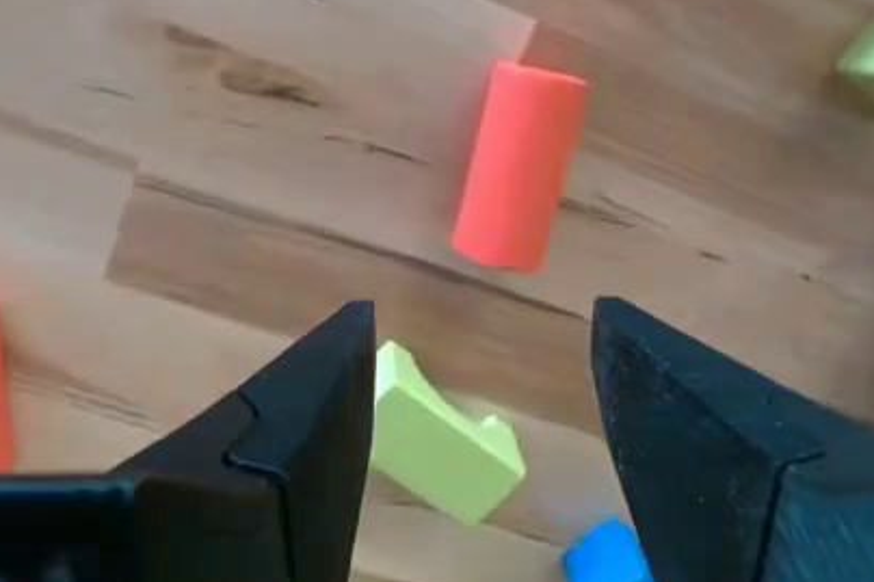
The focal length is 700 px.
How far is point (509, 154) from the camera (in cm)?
21.1
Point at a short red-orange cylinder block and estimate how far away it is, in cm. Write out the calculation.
Position in the image: (533, 111)
Edges: (497, 267), (544, 70)
Size in the image = √((544 - 497)² + (267 - 70)²) = 203 px
Actual size ≈ 6.1 cm
Depth = focal length · actual size / size in the image = 700 · 6.1 / 203 = 21.0 cm
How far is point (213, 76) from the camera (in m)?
0.221
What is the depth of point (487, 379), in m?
0.262
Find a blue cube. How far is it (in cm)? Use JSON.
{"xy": [606, 559], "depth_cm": 27.4}
